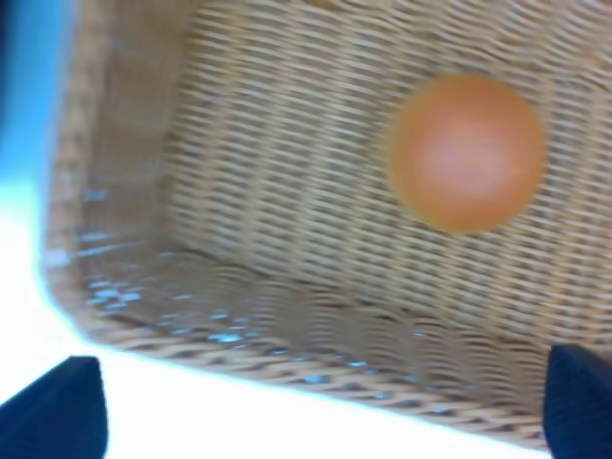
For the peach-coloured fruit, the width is 6.6 cm.
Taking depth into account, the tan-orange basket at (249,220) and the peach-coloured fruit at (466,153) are 10.2 cm apart.
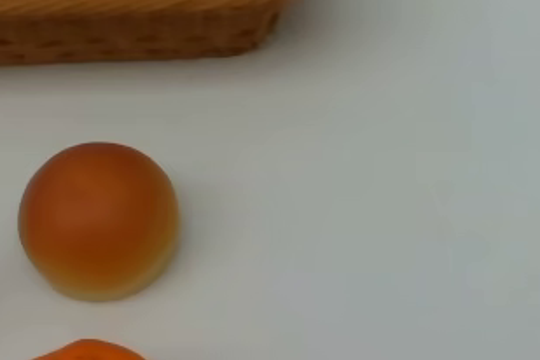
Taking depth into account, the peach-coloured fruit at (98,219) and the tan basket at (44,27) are 13.0 cm apart.
